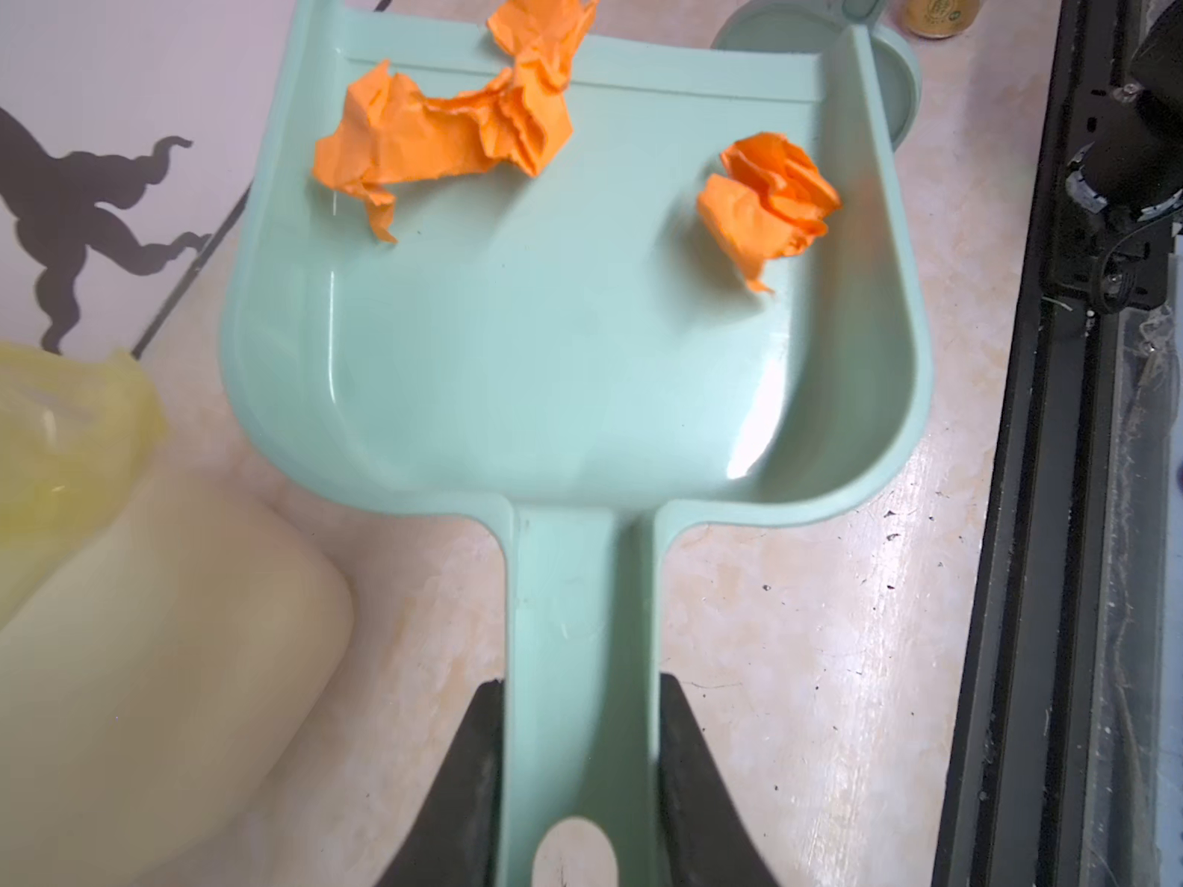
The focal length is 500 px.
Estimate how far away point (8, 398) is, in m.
0.195
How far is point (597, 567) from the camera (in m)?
0.084
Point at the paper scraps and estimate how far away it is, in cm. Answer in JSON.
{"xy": [456, 131], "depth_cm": 12.6}
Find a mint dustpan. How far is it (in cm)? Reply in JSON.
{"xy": [542, 349], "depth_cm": 12.8}
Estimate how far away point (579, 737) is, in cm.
7.8
